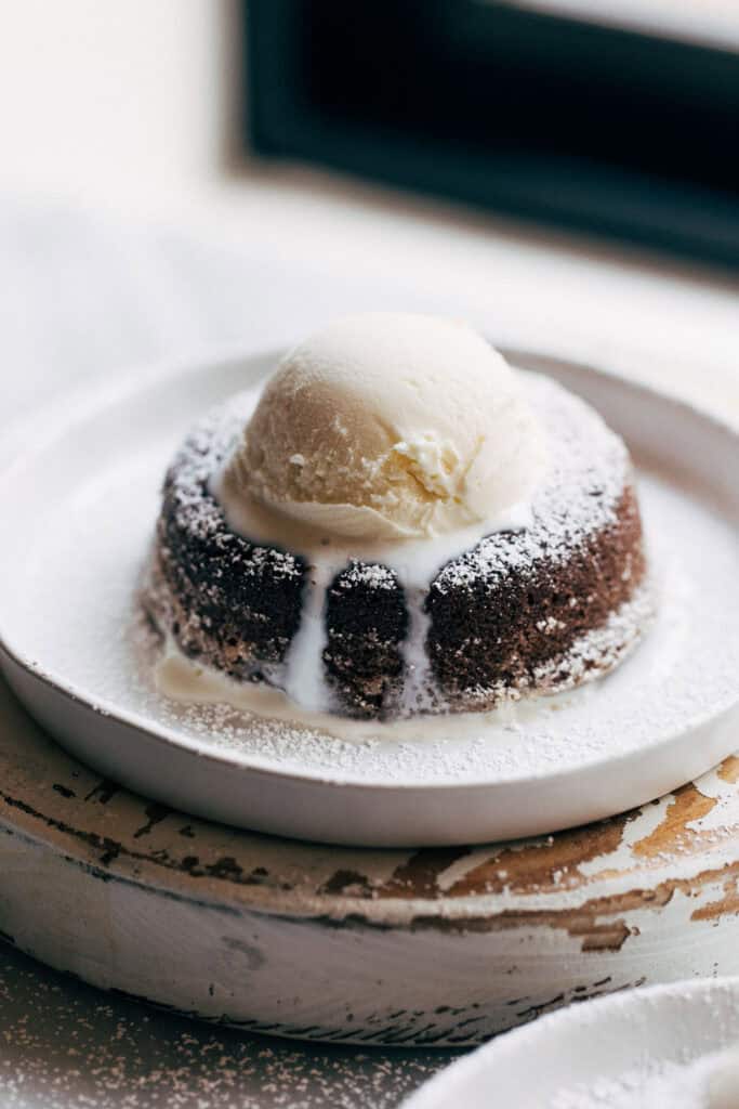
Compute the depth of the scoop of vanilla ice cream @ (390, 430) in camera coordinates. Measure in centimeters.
35.3 cm
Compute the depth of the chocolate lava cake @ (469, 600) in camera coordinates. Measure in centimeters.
35.2 cm
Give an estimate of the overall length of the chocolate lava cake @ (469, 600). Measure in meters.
0.085 m
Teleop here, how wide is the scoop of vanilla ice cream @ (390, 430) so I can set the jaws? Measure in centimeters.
5.1 cm
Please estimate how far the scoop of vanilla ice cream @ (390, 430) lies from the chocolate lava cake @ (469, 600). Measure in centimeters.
3.1 cm
